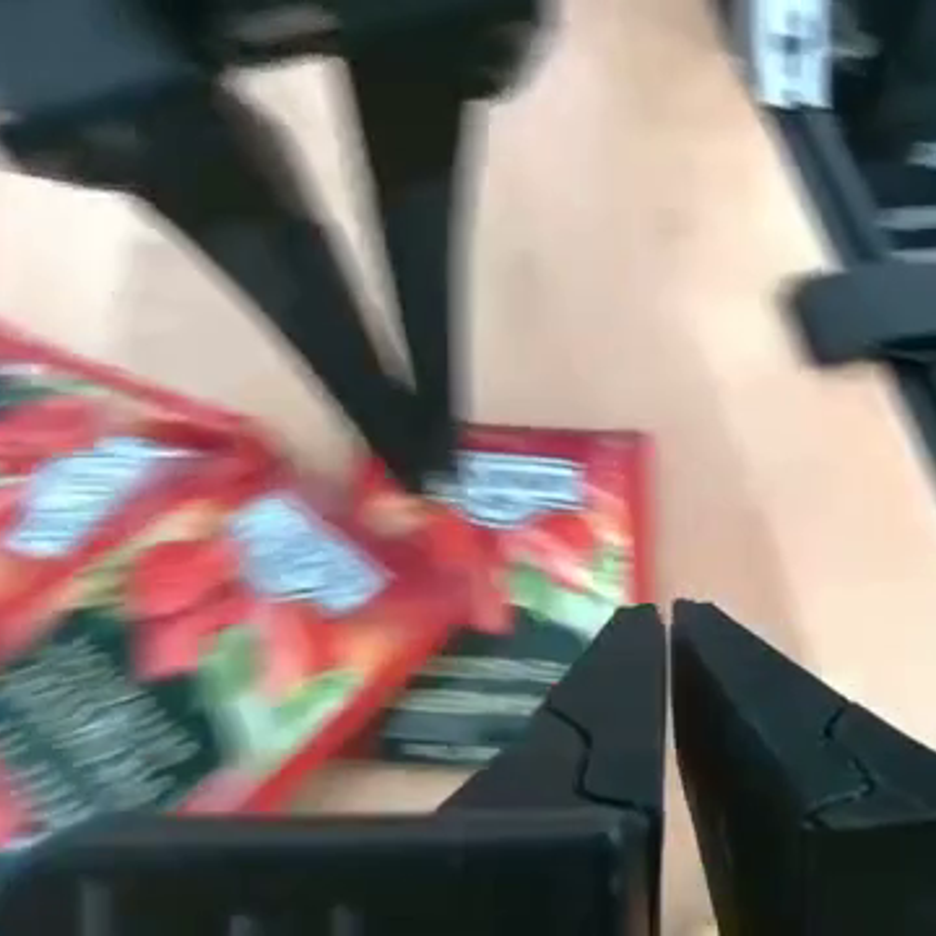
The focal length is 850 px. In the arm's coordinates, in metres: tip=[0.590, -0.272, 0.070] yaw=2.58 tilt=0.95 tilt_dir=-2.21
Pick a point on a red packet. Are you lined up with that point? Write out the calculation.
Red packet: pixel (518, 531)
Spot straight below the gripper: (602, 751)
Offset right in the image ~ -0.017 m
Offset up in the image ~ 0.045 m
Image right, in the arm's axes = (cos(yaw), sin(yaw)) = (cos(2.58), sin(2.58)) = (-0.846, 0.533)
Image up, in the arm's axes = (-sin(yaw), cos(yaw)) = (-0.533, -0.846)
Move = offset right * image right + offset up * image up = -0.017 * (-0.846, 0.533) + 0.045 * (-0.533, -0.846) = (-0.010, -0.047) m
New position = tip + move = (0.590, -0.272) + (-0.010, -0.047) = (0.580, -0.319) m
Length of the move = sqrt((-0.010)**2 + (-0.047)**2) = 0.048 m
Lined up (within 0.02 m)? 0.048 >= 0.02, so no
